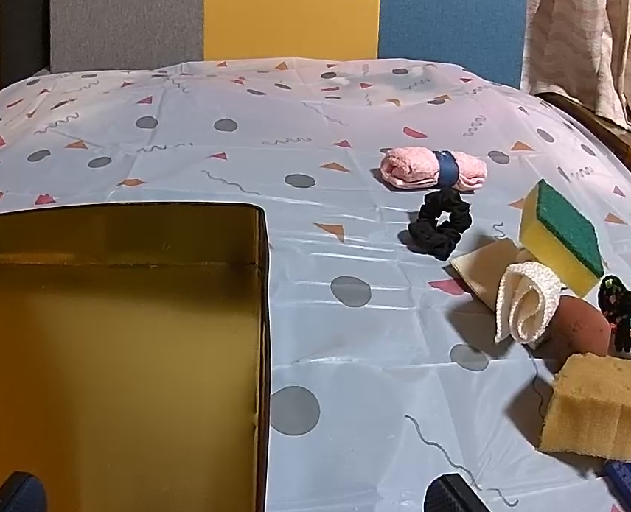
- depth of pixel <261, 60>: 92.5 cm
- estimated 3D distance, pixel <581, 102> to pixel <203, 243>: 118.0 cm
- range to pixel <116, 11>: 85.5 cm
